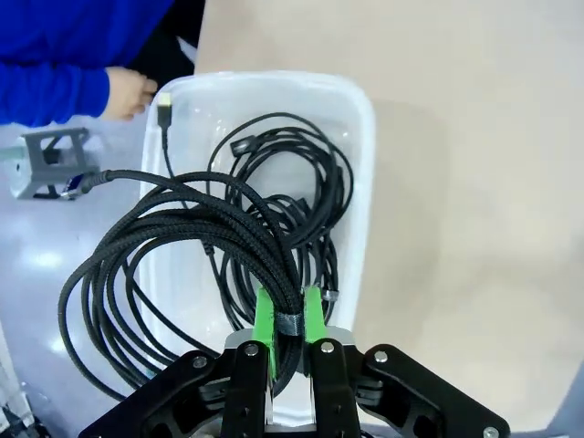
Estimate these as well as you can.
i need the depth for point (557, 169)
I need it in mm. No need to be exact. Close to 300 millimetres.
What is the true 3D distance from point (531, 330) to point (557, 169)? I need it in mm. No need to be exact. My estimate is 207 millimetres.
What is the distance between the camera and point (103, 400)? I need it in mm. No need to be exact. Approximately 1885 millimetres.
